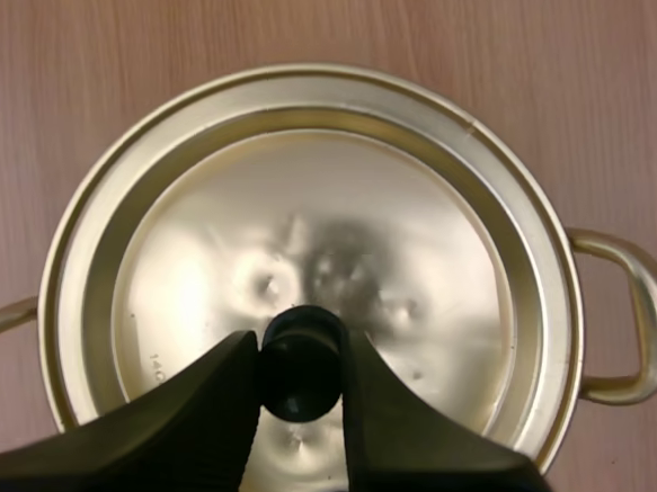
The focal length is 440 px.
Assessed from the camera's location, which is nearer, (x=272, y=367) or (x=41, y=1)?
(x=272, y=367)

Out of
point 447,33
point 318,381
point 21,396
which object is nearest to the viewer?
point 318,381

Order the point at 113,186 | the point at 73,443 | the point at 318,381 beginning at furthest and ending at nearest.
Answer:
the point at 113,186 → the point at 318,381 → the point at 73,443

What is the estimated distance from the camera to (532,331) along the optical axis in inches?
5.41

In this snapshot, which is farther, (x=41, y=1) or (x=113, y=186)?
(x=41, y=1)

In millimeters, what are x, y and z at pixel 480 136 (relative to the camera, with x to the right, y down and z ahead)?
(47, -34, 134)

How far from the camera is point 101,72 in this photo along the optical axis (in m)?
0.215

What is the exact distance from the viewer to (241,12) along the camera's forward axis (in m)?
0.209

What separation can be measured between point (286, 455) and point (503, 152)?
128 millimetres

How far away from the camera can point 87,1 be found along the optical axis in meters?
0.213

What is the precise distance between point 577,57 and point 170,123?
186 millimetres

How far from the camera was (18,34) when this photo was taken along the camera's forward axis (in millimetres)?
217

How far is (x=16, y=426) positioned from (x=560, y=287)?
26.3cm

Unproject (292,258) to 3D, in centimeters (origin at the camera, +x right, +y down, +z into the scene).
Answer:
(-1.3, 0.4, 15.9)

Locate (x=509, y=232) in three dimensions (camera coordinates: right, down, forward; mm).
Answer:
(58, -4, 138)

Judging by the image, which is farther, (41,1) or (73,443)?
(41,1)

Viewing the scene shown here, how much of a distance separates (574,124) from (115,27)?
227mm

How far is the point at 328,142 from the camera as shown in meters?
0.151

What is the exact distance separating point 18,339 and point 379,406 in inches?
8.92

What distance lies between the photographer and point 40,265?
8.83 inches

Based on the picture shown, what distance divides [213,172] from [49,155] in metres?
0.120

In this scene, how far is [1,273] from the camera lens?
226 millimetres

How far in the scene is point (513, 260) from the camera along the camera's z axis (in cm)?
14.0
